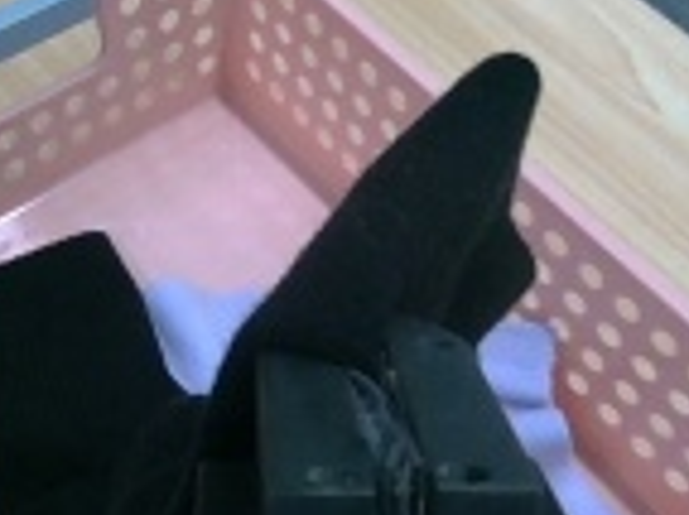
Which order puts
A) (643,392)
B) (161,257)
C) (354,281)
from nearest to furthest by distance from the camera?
(354,281) < (643,392) < (161,257)

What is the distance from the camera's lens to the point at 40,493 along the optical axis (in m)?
0.311

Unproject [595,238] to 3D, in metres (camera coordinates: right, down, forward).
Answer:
(0.074, -0.005, 0.323)

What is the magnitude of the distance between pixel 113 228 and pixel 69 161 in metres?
0.033

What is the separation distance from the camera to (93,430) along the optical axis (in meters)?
0.323

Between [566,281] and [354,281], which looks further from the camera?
[566,281]

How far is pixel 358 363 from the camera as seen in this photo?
10.6 centimetres

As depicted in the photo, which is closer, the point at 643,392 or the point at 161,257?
the point at 643,392

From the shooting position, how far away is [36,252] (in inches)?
15.08

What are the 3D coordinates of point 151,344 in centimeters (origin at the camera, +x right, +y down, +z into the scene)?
(-6.7, 3.0, 35.5)

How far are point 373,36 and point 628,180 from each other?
0.139 meters

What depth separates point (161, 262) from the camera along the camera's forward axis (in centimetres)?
40.0

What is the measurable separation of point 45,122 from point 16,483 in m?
0.143

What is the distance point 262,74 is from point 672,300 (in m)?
0.191

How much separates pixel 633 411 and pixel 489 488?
280 mm

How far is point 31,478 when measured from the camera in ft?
1.032

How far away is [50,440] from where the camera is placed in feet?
1.047

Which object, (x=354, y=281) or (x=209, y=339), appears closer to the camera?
(x=354, y=281)

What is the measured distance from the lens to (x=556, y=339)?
13.98 inches

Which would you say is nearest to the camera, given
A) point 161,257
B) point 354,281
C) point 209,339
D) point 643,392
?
point 354,281

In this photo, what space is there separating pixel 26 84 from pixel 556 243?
244mm

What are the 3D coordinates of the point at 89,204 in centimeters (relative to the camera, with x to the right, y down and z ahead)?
(-10.2, -2.1, 41.2)

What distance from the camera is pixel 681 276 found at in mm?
418
